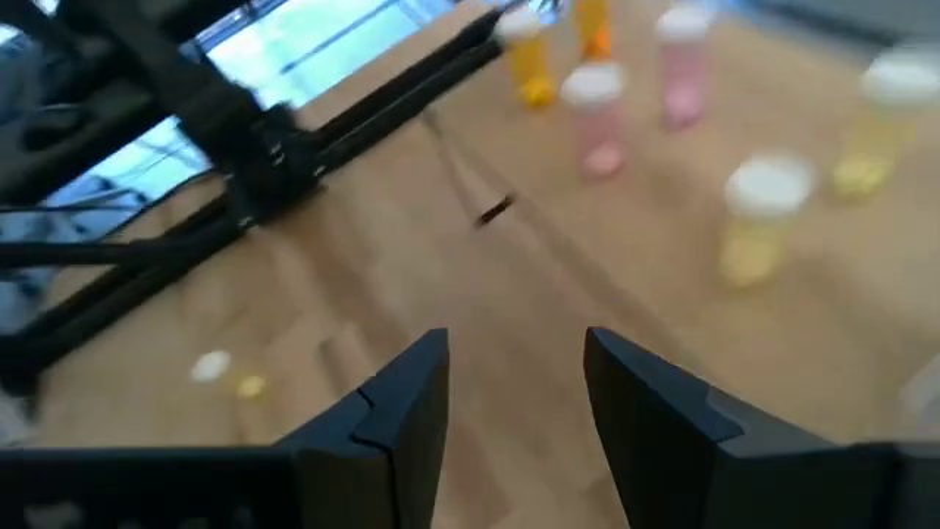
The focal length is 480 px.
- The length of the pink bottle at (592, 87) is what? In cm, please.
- 6.5 centimeters.
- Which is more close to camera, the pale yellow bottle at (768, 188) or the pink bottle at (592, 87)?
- The pale yellow bottle.
